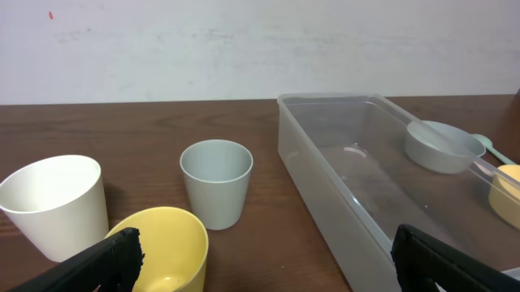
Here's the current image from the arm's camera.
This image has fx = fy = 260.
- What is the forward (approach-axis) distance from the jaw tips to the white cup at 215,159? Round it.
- 8in
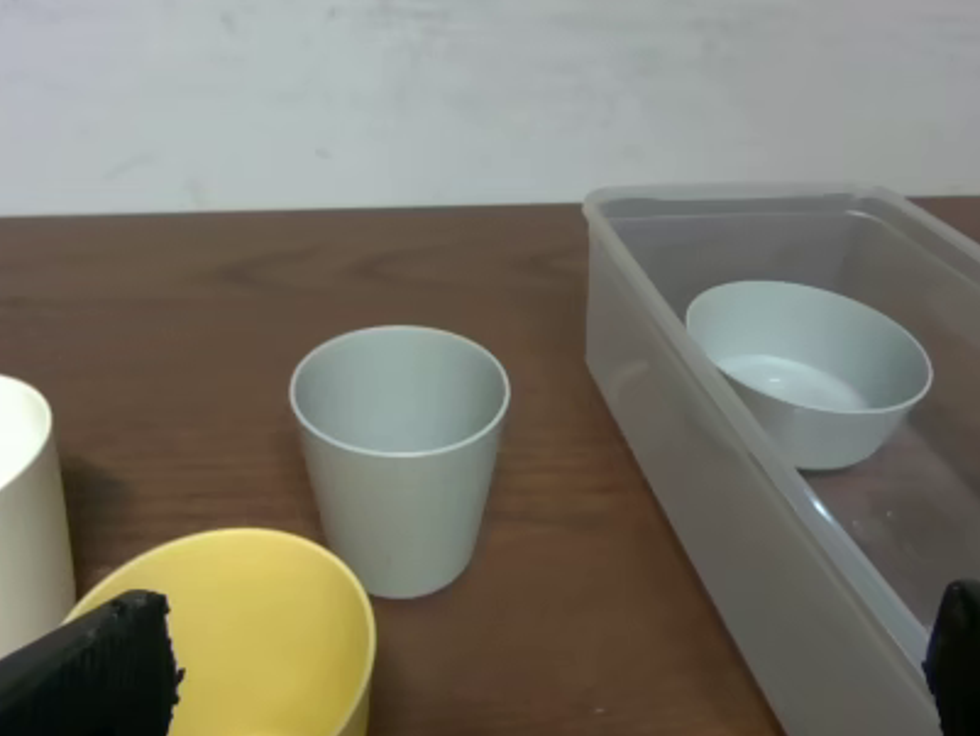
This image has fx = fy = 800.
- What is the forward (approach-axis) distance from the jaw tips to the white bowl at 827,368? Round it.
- 12in
